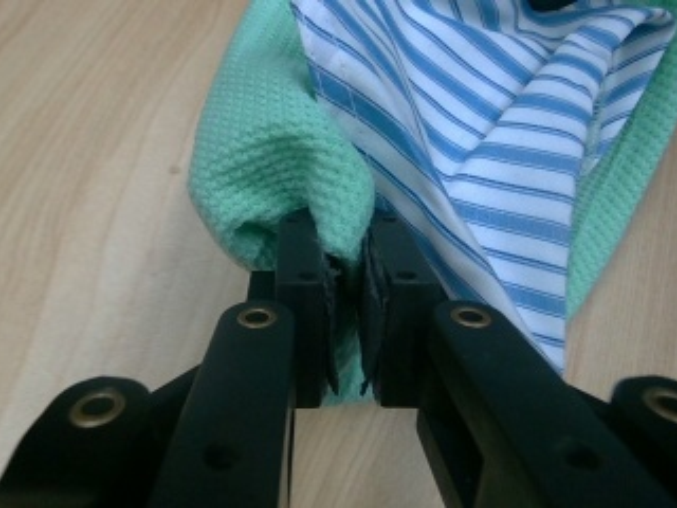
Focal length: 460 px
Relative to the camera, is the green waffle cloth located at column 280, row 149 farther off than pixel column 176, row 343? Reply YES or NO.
NO
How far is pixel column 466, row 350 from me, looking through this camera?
I'd estimate 6 centimetres.
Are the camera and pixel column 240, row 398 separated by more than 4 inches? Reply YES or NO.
NO
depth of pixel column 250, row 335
The depth is 7 centimetres.
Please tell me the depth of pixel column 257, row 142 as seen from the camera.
Roughly 9 centimetres from the viewpoint.
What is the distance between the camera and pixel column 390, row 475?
It's about 13 centimetres away.
